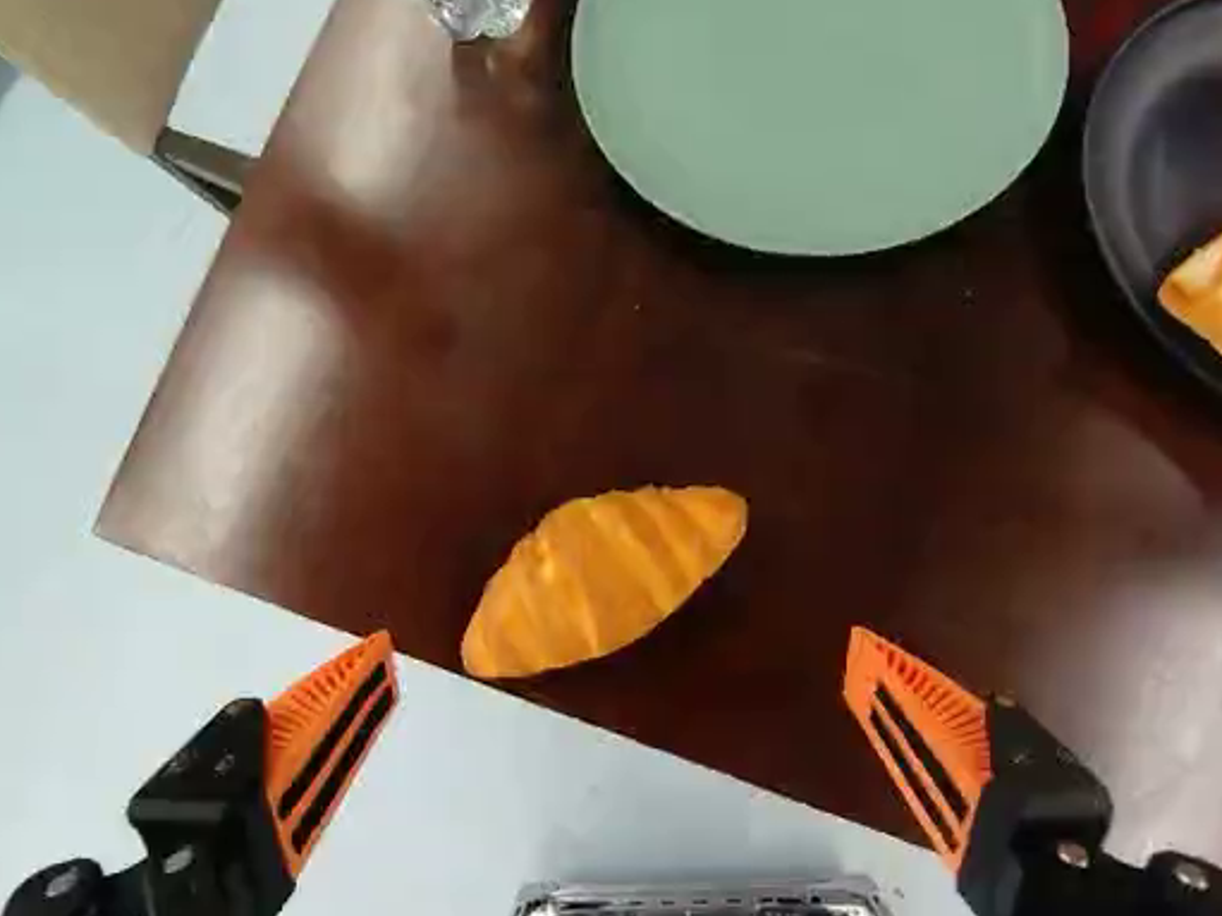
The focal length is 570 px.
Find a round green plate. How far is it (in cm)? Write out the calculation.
Position in the image: (819, 75)
Endpoints: (572, 82), (1065, 82)
Apparent span = 1065 - 572 = 493 px
Real span ~ 25.3 cm
Distance from the camera = focal length * real span / apparent span = 570 * 25.3 / 493 = 29.3 cm
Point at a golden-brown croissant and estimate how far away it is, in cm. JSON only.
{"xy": [603, 579], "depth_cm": 23.7}
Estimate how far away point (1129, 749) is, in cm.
25.0
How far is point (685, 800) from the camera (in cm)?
92.8
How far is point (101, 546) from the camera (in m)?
1.070
